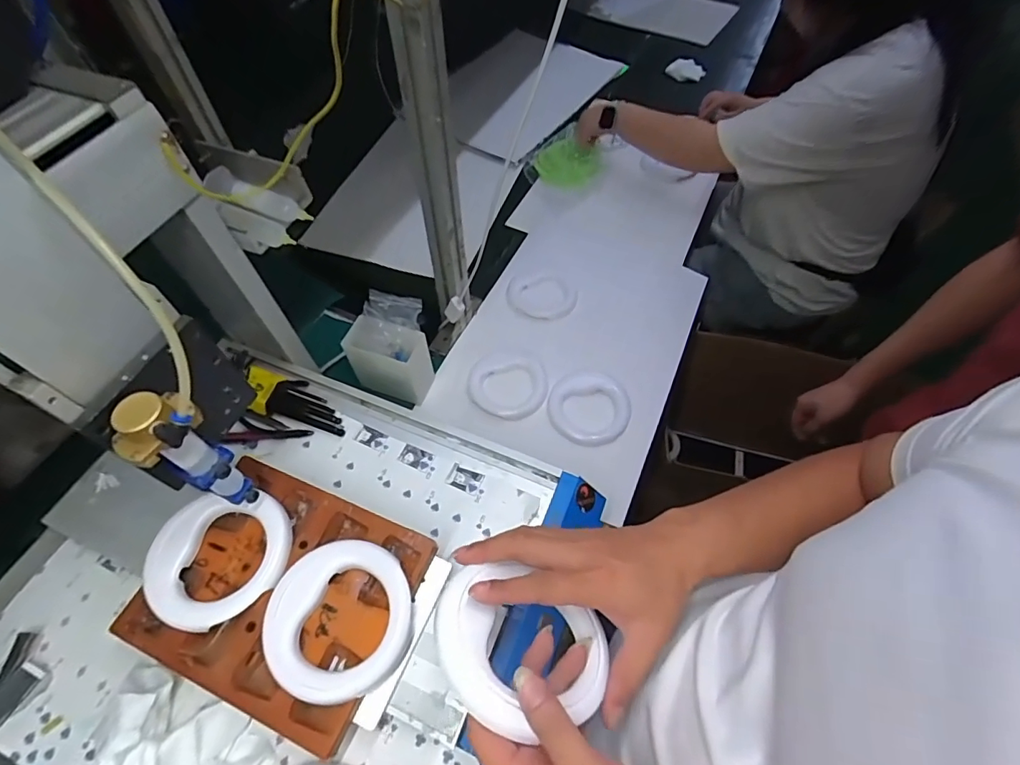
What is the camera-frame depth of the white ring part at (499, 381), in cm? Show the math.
Edge pixels: (467, 387), (548, 387)
Actual size across the line of sight ≈ 13.7 cm
Size in the image = 548 - 467 = 81 px
Focal length ≈ 490 px
Depth = focal length · actual size / size in the image = 490 · 13.7 / 81 = 82.9 cm
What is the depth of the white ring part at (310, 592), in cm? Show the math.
Edge pixels: (336, 541), (336, 705)
Actual size across the line of sight ≈ 15.1 cm
Size in the image = 705 - 541 = 164 px
Depth = focal length · actual size / size in the image = 490 · 15.1 / 164 = 45.1 cm
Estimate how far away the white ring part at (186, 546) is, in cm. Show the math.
Edge pixels: (144, 561), (287, 561)
Actual size across the line of sight ≈ 13.9 cm
Size in the image = 287 - 144 = 143 px
Depth = focal length · actual size / size in the image = 490 · 13.9 / 143 = 47.6 cm
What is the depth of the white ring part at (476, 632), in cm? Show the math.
Edge pixels: (521, 564), (521, 744)
Actual size across the line of sight ≈ 12.8 cm
Size in the image = 744 - 564 = 180 px
Depth = focal length · actual size / size in the image = 490 · 12.8 / 180 = 34.8 cm
